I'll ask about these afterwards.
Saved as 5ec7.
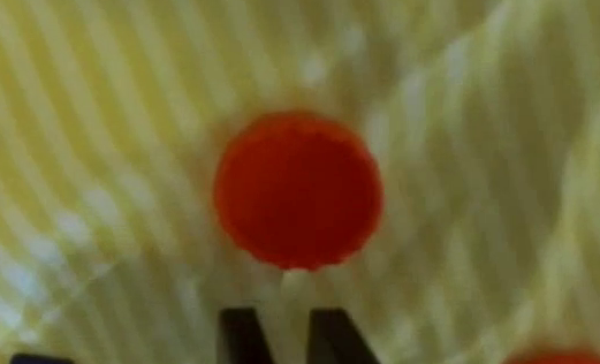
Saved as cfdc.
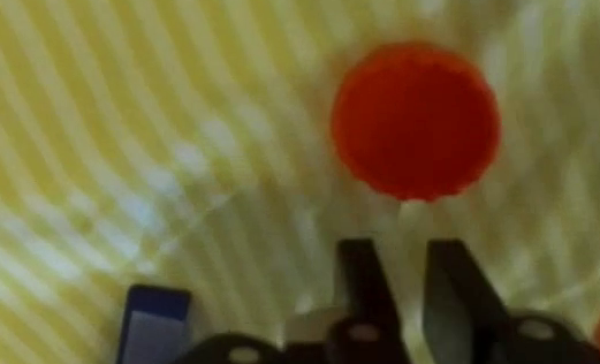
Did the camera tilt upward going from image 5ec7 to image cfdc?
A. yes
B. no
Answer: B
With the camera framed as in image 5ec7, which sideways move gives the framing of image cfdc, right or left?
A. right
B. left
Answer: B
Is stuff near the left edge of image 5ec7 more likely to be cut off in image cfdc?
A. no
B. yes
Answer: A
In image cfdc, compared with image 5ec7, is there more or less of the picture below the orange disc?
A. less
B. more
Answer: B
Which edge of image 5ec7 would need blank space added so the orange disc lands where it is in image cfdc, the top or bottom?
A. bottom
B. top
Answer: A
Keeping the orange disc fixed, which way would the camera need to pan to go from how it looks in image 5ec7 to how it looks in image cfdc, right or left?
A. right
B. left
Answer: B
